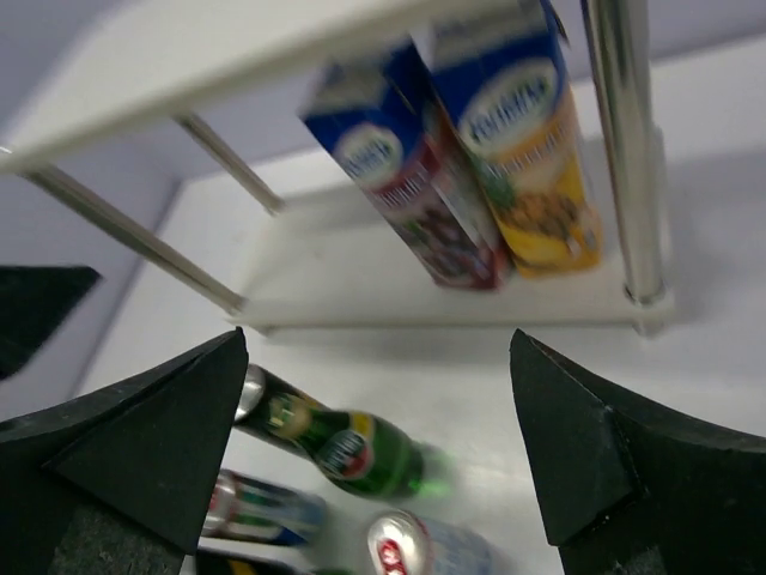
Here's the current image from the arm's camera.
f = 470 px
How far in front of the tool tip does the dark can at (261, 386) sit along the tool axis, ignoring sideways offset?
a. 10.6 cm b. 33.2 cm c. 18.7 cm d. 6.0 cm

a.

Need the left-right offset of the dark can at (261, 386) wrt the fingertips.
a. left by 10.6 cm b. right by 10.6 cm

a.

